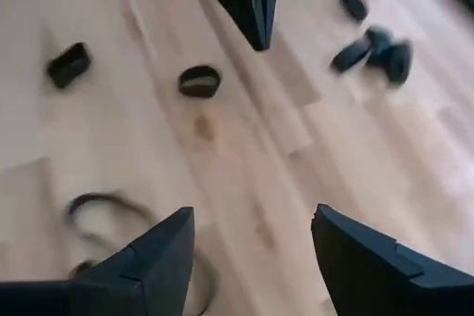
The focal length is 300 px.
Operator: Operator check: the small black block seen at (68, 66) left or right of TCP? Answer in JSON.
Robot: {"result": "left"}
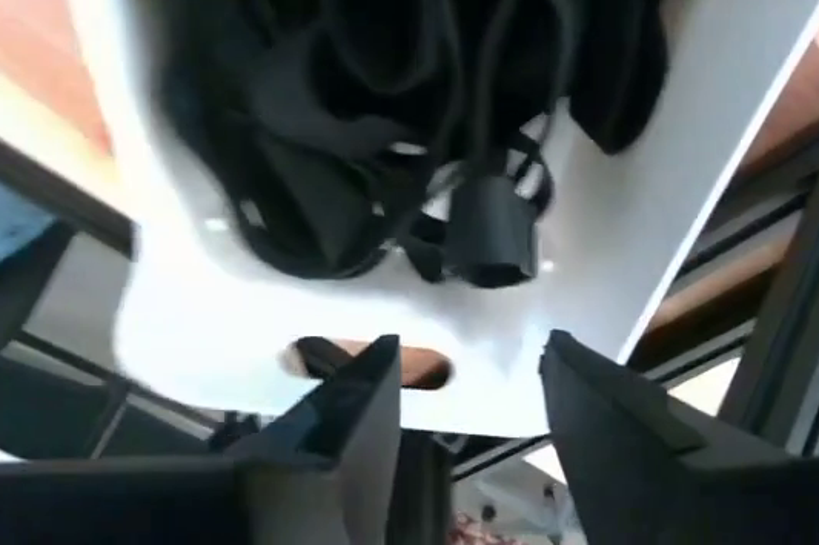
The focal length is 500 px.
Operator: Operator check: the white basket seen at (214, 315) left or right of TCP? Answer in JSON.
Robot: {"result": "left"}
